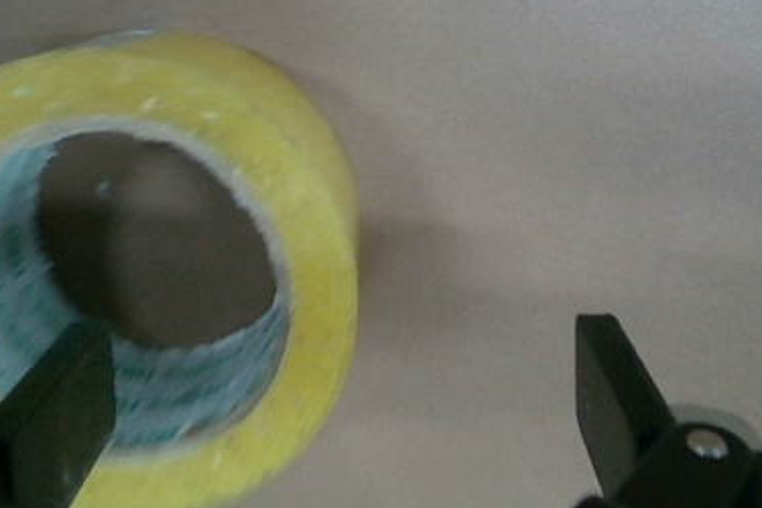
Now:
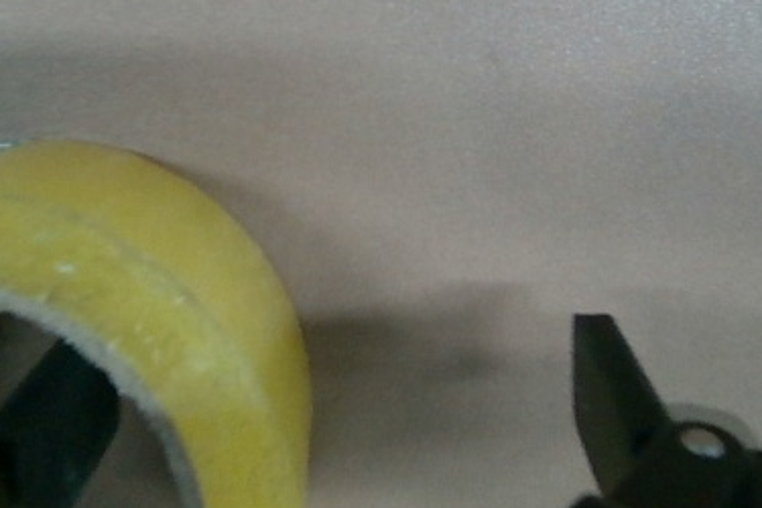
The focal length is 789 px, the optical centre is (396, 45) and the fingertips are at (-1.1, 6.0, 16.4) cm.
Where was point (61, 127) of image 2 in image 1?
[186, 23]
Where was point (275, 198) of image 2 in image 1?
[343, 90]
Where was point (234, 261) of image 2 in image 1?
[316, 128]
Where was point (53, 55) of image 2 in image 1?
out of view
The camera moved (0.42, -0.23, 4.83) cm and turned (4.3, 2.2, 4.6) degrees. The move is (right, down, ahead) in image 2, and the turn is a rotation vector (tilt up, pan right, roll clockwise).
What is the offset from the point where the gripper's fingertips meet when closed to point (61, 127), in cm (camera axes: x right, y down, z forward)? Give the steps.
Match in image 1: (186, 23)
Lens distortion: small
With the camera's turn undone = (186, 23) rotated by (-4.3, -2.2, -4.6) degrees = (154, 101)
Shift in x = 154 − 61 = 93 px
Pixels from centre = 154 − 396 = -242 px
Depth = (focal length × move right − pixels from centre × move ahead) ÷ shift = (789 × 0.42 − (-242) × 4.83) ÷ 93 = (331.38 − (-1168.86)) ÷ 93 = 1500.24 ÷ 93 = 16.1 cm
Right of the camera = (x − centre x) × depth ÷ focal length = (61 − 396) × 16.1 ÷ 789 = -6.8 cm
Down from the camera = (y − centre y) × depth ÷ focal length = (127 − 45) × 16.1 ÷ 789 = 1.7 cm
Offset = (right, down, depth) − fingertips = (-6.8, 1.7, 16.1) − (-1.1, 6.0, 16.4) = (-5.7, -4.3, -0.3) cm
Would the fingertips close on that exact spot? no
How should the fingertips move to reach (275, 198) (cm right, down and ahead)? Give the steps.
Match in image 1: (343, 90)
Lens distortion: small
With the camera's turn undone = (343, 90) rotated by (-4.3, -2.2, -4.6) degrees = (318, 155)
Shift in x = 318 − 275 = 43 px
Pixels from centre = 318 − 396 = -78 px
Depth = (focal length × move right − pixels from centre × move ahead) ÷ shift = (789 × 0.42 − (-78) × 4.83) ÷ 43 = (331.38 − (-376.74)) ÷ 43 = 708.12 ÷ 43 = 16.5 cm
Right of the camera = (x − centre x) × depth ÷ focal length = (275 − 396) × 16.5 ÷ 789 = -2.5 cm
Down from the camera = (y − centre y) × depth ÷ focal length = (198 − 45) × 16.5 ÷ 789 = 3.2 cm
Offset = (right, down, depth) − fingertips = (-2.5, 3.2, 16.5) − (-1.1, 6.0, 16.4) = (-1.4, -2.8, 0.1) cm
Would the fingertips close on that exact spot? no
